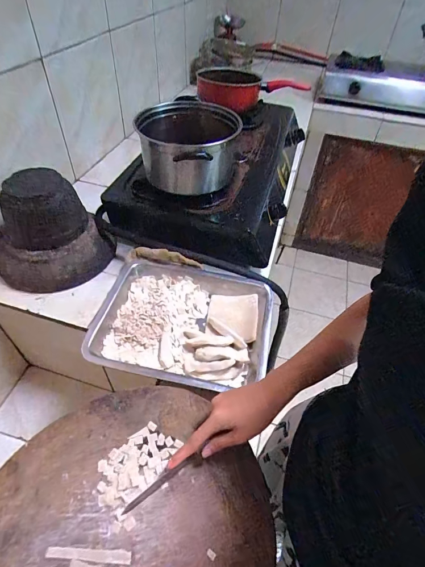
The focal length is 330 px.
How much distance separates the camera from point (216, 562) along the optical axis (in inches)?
13.93

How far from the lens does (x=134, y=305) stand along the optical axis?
636 millimetres

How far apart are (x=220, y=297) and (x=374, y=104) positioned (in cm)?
144.7

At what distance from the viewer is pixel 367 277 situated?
192.1 cm

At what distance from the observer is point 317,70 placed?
5.891 feet

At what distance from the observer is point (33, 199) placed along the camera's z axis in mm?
608

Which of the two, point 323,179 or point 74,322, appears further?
point 323,179

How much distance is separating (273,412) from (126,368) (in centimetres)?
25.0

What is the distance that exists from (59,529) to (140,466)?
0.10 metres

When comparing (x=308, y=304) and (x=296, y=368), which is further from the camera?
(x=308, y=304)

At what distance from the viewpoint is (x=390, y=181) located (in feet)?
5.72

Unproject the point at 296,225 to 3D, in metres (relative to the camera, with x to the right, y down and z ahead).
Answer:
(0.485, -0.332, 1.877)

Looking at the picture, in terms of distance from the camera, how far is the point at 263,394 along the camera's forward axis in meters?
0.40

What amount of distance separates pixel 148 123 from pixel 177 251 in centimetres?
28.9

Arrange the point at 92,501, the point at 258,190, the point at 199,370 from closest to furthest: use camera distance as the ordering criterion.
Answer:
the point at 92,501 < the point at 199,370 < the point at 258,190

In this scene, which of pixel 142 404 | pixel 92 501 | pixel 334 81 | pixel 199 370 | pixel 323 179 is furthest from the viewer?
pixel 323 179

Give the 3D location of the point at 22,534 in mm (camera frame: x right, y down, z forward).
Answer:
(-211, 279, 363)

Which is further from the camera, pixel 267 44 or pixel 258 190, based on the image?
pixel 267 44

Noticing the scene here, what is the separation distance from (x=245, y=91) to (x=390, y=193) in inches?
47.15

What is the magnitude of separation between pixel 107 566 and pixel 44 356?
53.8cm

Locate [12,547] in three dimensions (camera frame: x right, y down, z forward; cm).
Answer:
(-21.8, 28.8, 35.5)

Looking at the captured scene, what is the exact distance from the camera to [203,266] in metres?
0.68

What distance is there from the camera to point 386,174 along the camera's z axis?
1.71 m
